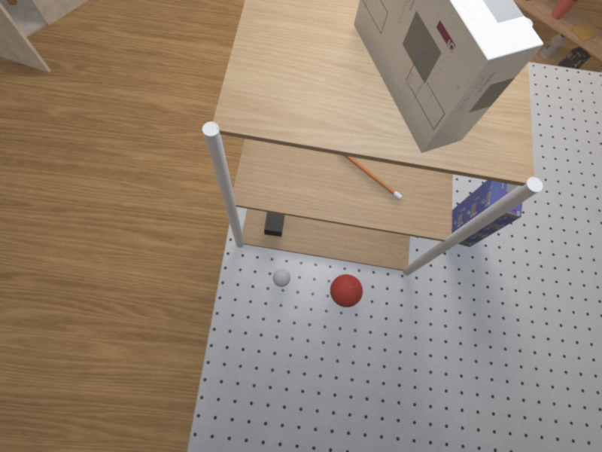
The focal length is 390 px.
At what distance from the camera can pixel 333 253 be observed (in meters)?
0.925

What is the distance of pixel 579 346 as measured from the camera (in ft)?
2.969

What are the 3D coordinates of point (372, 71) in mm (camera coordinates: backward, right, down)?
(-519, 95, -202)

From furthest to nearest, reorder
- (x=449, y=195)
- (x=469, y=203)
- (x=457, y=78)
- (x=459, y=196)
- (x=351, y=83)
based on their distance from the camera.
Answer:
(x=459, y=196)
(x=469, y=203)
(x=449, y=195)
(x=351, y=83)
(x=457, y=78)

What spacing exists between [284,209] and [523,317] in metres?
0.635

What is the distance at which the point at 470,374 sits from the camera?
2.845 feet

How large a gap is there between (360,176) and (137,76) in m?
1.586

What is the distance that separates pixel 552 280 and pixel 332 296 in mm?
548

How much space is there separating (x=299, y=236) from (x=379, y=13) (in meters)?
0.547

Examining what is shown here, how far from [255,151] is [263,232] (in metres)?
0.249

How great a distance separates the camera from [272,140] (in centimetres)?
47.7

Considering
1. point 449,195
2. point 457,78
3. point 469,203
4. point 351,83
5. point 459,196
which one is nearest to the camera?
point 457,78

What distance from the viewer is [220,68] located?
6.353 feet

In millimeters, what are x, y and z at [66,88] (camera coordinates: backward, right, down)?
(-1836, -1090, -639)

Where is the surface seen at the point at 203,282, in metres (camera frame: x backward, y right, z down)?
(-1.588, -0.392, 0.226)

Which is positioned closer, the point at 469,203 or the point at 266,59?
the point at 266,59

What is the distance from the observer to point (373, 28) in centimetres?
49.5

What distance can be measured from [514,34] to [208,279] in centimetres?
141.9

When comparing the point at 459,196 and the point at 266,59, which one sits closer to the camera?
the point at 266,59

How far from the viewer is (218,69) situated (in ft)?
6.340

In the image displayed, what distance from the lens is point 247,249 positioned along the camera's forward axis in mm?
923

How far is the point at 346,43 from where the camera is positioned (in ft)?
1.744

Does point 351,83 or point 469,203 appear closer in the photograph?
point 351,83
